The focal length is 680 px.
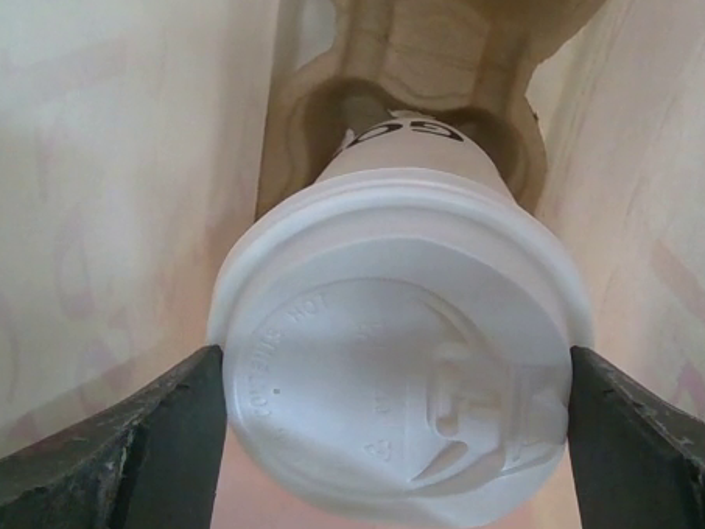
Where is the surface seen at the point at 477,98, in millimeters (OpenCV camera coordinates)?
(44, -58, 232)

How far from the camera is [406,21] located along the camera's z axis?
223mm

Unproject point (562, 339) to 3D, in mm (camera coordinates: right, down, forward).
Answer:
(41, 15, 126)

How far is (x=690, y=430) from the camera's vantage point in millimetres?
93

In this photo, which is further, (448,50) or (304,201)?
(448,50)

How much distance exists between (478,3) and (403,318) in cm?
13.6

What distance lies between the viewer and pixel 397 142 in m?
0.189

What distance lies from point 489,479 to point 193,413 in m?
0.062

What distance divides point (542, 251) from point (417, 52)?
0.120m

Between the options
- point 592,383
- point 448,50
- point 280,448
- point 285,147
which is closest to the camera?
point 592,383

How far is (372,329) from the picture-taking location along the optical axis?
13.1 cm

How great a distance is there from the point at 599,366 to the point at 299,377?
59 mm

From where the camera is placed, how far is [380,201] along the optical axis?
0.426 ft

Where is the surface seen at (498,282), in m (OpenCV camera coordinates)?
(0.028, 0.003, 0.124)

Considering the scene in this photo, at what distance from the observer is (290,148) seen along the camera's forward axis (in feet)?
0.821

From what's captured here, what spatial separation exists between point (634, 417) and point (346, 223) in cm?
6.2

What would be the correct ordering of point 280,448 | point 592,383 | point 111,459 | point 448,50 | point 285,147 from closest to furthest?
point 111,459 → point 592,383 → point 280,448 → point 448,50 → point 285,147

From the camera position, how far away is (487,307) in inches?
4.96

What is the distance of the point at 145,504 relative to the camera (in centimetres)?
9.9

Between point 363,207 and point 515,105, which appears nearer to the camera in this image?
point 363,207

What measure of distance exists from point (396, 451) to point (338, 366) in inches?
0.91

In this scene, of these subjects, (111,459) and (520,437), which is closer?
(111,459)

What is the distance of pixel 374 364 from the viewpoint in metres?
0.134
